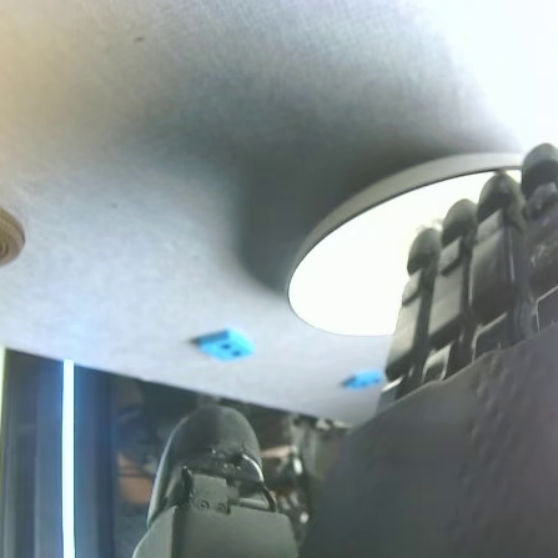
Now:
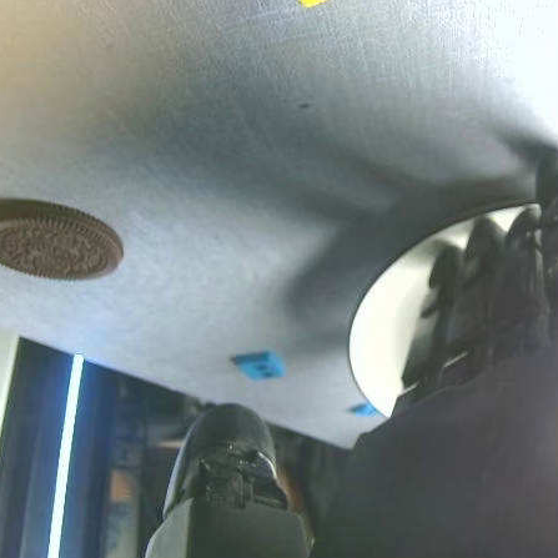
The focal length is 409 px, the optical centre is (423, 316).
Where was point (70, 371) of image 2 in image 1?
[62, 377]
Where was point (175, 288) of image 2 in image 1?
[98, 269]
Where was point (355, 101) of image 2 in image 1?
[192, 23]
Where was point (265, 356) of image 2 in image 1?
[225, 333]
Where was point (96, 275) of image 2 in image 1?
[2, 262]
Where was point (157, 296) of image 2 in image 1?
[85, 279]
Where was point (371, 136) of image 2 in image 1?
[228, 63]
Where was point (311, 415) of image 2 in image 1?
[304, 393]
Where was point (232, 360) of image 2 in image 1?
[194, 341]
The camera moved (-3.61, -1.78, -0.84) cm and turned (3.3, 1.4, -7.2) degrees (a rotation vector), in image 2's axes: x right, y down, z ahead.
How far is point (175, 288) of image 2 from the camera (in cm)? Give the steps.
Same point in image 1: (98, 269)
Lens distortion: small
Corrected for the turn = (98, 269) rotated by (-3.3, -1.4, 7.2) degrees = (91, 251)
Parallax in x = 91 - 175 = -84 px
Pixels from centre = 91 - 423 = -332 px
Depth = (focal length * move right - pixels from centre * move ahead) / parallax = (409 * (-3.61) - (-332) * (-0.84)) / (-84) = (-1476.49 - 278.88) / (-84) = -1755.37 / (-84) = 20.9 cm
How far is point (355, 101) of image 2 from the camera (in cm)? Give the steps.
Same point in image 1: (192, 23)
Lens distortion: small
Corrected for the turn = (192, 23) rotated by (-3.3, -1.4, 7.2) degrees = (225, 28)
Parallax in x = 225 - 355 = -130 px
Pixels from centre = 225 - 423 = -198 px
Depth = (focal length * move right - pixels from centre * move ahead) / parallax = (409 * (-3.61) - (-198) * (-0.84)) / (-130) = (-1476.49 - 166.32) / (-130) = -1642.81 / (-130) = 12.6 cm
